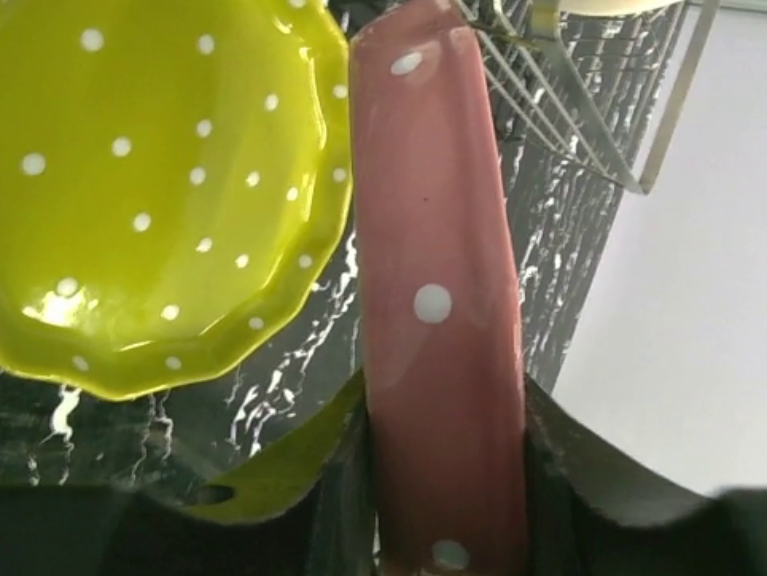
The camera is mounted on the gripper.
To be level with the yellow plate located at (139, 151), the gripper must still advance 11.3 centimetres.
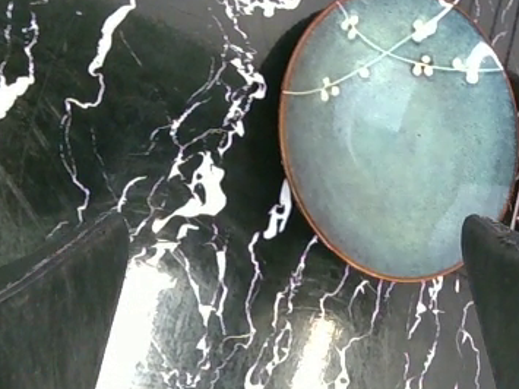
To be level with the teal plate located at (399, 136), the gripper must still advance 20.4 centimetres.
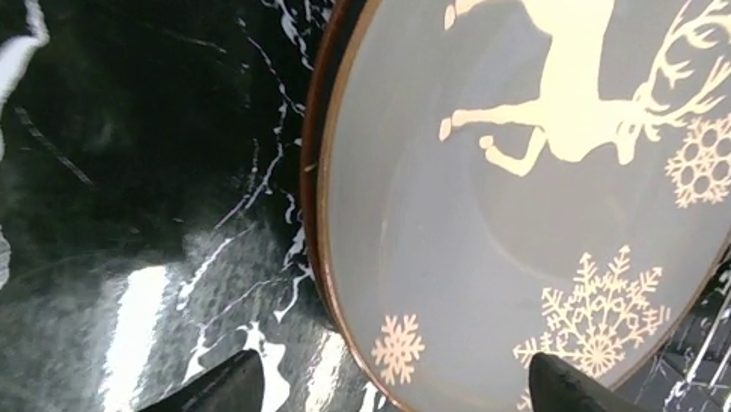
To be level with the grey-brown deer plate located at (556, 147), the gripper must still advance 9.5 centimetres.
